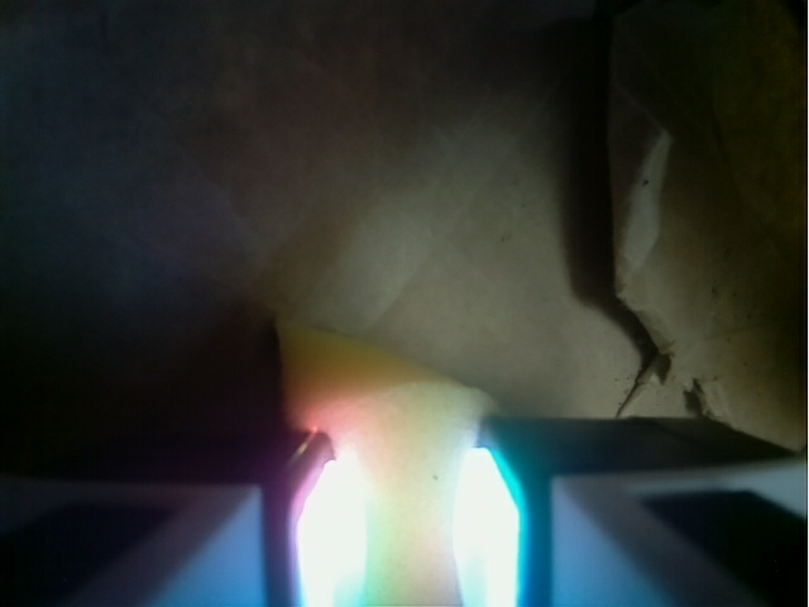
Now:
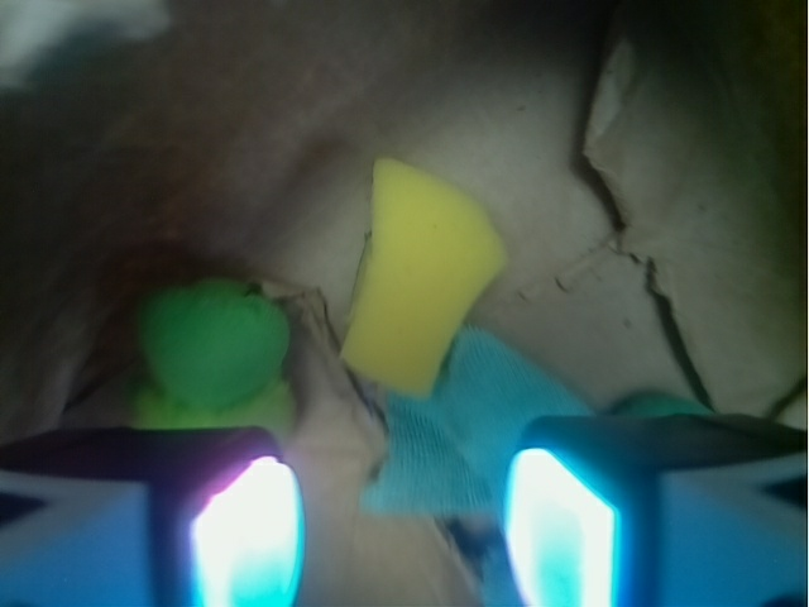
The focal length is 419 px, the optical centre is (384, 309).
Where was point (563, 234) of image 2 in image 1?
[591, 384]
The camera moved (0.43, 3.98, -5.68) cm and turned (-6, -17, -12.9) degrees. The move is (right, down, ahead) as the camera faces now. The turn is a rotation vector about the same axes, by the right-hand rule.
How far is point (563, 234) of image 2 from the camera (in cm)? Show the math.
In image 1: (591, 384)
Lens distortion: small
Without the rotation = (591, 384) rotated by (6, 17, 12.9) degrees = (746, 419)
Shift in y = 419 − 234 = 185 px
Pixels from centre = 419 − 309 = 110 px
Depth = (focal length × move down − pixels from centre × move ahead) / shift = (419 × 3.98 − 110 × (-5.68)) / 185 = (1667.62 − (-624.8)) / 185 = 2292.42 / 185 = 12.4 cm
